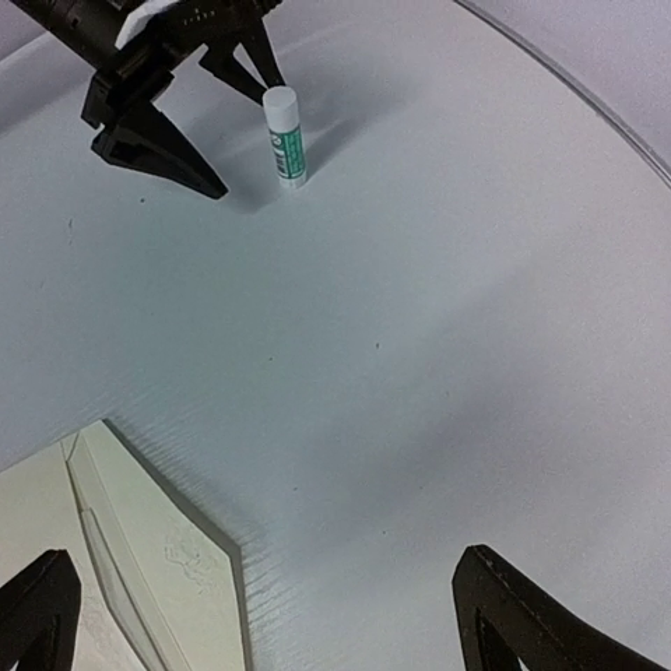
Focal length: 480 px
Input: What is the separation between the fingertips and the envelope seen at (133, 559) in mm? Just the number.
Output: 202
Input: Is the white glue stick seen at (285, 136) inside 200 millimetres of the manipulator's finger tips? True or false?
Output: False
